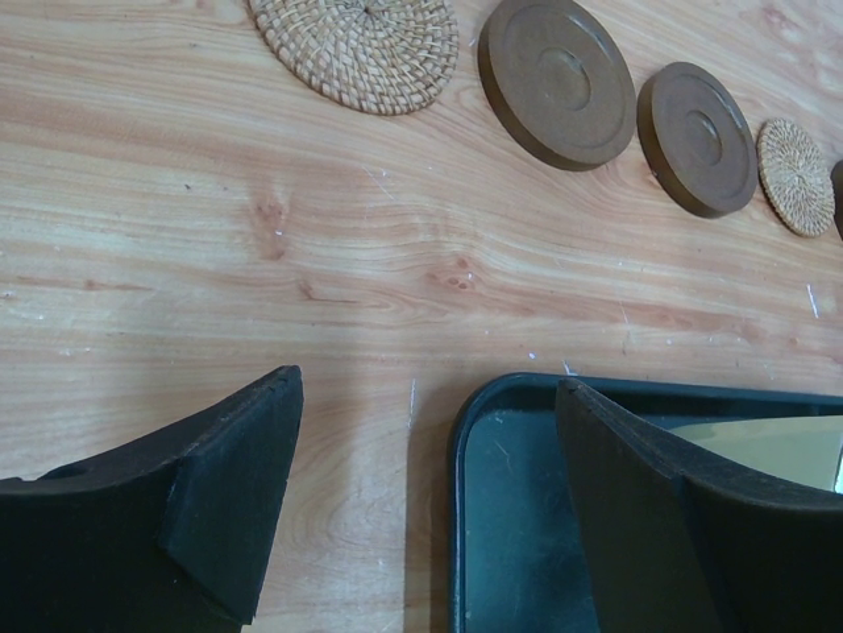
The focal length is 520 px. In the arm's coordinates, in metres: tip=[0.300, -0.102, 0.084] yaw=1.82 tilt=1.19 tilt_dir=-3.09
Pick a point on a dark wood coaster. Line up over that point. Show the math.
Dark wood coaster: at (555, 73)
Spot straight below the gripper: (350, 407)
Offset right in the image ~ 0.105 m
Offset up in the image ~ 0.197 m
Image right, in the arm's axes = (cos(yaw), sin(yaw)) = (cos(1.82), sin(1.82)) = (-0.247, 0.969)
Image up, in the arm's axes = (-sin(yaw), cos(yaw)) = (-0.969, -0.247)
Move = offset right * image right + offset up * image up = 0.105 * (-0.247, 0.969) + 0.197 * (-0.969, -0.247) = (-0.217, 0.053) m
Goal = tip + move = (0.300, -0.102) + (-0.217, 0.053) = (0.083, -0.049) m
Distance to move = sqrt((-0.217)**2 + 0.053**2) = 0.223 m
Already lined up (within 0.02 m)? 0.223 >= 0.02, so no
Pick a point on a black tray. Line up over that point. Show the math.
Black tray: at (519, 574)
Spot straight below the gripper: (350, 407)
Offset right in the image ~ 0.086 m
Offset up in the image ~ -0.069 m
Image right, in the arm's axes = (cos(yaw), sin(yaw)) = (cos(1.82), sin(1.82)) = (-0.247, 0.969)
Image up, in the arm's axes = (-sin(yaw), cos(yaw)) = (-0.969, -0.247)
Move = offset right * image right + offset up * image up = 0.086 * (-0.247, 0.969) + (-0.069) * (-0.969, -0.247) = (0.046, 0.100) m
Goal = tip + move = (0.300, -0.102) + (0.046, 0.100) = (0.346, -0.002) m
Distance to move = sqrt(0.046**2 + 0.100**2) = 0.110 m
Already lined up (within 0.02 m)? 0.110 >= 0.02, so no
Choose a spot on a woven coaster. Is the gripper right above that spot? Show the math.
Woven coaster: at (378, 56)
Spot straight below the gripper: (350, 407)
Offset right in the image ~ -0.001 m
Offset up in the image ~ 0.165 m
Image right, in the arm's axes = (cos(yaw), sin(yaw)) = (cos(1.82), sin(1.82)) = (-0.247, 0.969)
Image up, in the arm's axes = (-sin(yaw), cos(yaw)) = (-0.969, -0.247)
Move = offset right * image right + offset up * image up = -0.001 * (-0.247, 0.969) + 0.165 * (-0.969, -0.247) = (-0.160, -0.042) m
Goal = tip + move = (0.300, -0.102) + (-0.160, -0.042) = (0.140, -0.144) m
Distance to move = sqrt((-0.160)**2 + (-0.042)**2) = 0.165 m
Lined up (within 0.02 m)? 0.165 >= 0.02, so no
